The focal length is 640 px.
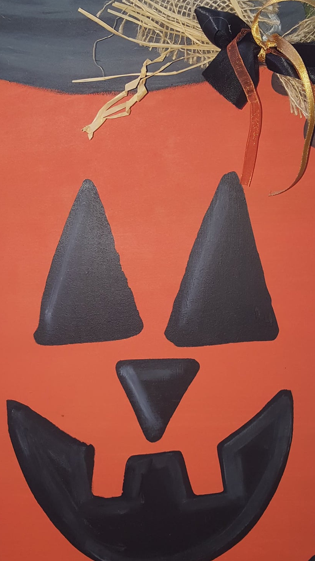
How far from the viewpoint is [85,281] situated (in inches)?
26.4

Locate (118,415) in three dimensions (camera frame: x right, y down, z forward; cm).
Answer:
(-4, 14, 67)

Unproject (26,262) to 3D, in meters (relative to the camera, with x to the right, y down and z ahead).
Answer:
(-0.14, -0.02, 0.67)

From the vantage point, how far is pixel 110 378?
67 centimetres

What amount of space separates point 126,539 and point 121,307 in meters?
0.26

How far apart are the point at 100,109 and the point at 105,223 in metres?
0.12

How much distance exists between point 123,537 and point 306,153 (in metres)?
0.45

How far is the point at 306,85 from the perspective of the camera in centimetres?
63

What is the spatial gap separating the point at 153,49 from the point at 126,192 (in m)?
0.16

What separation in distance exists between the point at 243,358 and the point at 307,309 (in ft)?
0.30

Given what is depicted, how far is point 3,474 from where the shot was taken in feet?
2.32

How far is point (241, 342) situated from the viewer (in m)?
0.69

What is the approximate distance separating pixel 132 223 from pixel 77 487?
0.29 m

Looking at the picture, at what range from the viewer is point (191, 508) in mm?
693

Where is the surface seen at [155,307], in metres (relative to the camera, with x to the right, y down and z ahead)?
(0.00, 0.03, 0.67)

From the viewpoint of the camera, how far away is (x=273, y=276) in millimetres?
693

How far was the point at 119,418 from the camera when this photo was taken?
2.21 ft

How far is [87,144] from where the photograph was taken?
67 centimetres
